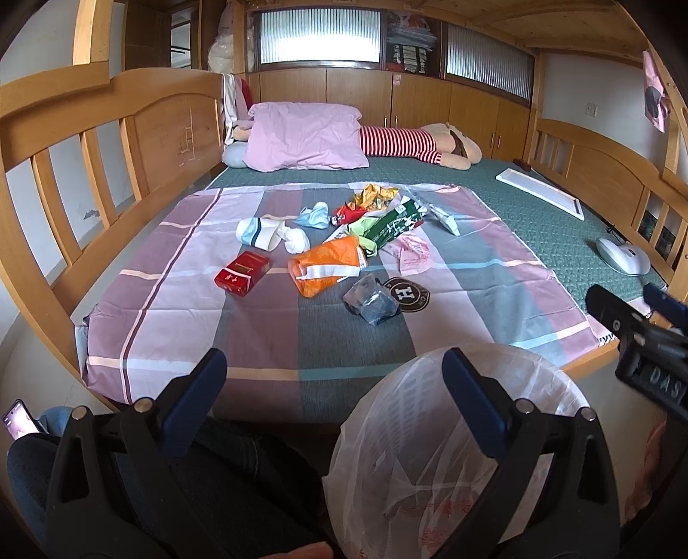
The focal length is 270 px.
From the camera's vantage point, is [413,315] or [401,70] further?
[401,70]

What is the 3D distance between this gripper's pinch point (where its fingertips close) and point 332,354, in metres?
0.211

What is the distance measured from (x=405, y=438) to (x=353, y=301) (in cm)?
22.8

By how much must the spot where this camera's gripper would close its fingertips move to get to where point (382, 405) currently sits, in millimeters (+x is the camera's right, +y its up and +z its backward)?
(50, -97, -114)

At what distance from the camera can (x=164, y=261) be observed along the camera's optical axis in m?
0.481

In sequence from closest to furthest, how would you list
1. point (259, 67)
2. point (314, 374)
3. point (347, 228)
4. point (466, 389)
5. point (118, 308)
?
point (466, 389) < point (314, 374) < point (118, 308) < point (347, 228) < point (259, 67)

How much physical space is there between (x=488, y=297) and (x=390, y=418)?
0.915 feet

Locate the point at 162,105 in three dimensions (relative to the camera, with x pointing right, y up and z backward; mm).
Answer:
(-499, 499, -527)

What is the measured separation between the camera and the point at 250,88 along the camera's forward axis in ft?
3.948

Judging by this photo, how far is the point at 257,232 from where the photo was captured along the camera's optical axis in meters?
0.506

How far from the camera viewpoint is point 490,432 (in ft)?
0.203

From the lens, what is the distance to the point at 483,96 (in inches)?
47.30

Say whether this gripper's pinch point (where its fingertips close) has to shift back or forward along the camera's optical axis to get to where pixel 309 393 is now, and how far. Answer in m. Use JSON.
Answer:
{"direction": "forward", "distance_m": 0.165}

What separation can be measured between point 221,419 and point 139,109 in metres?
0.718

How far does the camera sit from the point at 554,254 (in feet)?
1.754

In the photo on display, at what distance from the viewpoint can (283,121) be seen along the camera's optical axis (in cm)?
97.6

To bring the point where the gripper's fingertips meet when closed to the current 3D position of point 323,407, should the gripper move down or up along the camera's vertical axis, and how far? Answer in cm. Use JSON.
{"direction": "down", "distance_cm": 12.5}

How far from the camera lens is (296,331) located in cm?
35.8

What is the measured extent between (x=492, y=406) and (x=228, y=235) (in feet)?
1.928

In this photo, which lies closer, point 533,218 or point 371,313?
point 371,313

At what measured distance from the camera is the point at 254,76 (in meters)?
1.161

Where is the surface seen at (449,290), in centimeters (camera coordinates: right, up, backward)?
(20.2, -2.4, -42.5)

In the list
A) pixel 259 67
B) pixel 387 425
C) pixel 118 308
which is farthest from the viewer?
pixel 259 67

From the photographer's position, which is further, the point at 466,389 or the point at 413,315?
the point at 413,315

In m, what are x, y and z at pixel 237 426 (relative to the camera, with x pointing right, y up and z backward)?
(-0.127, -0.198, -0.291)

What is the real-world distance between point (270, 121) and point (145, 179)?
61.1cm

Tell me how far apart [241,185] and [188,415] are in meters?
0.886
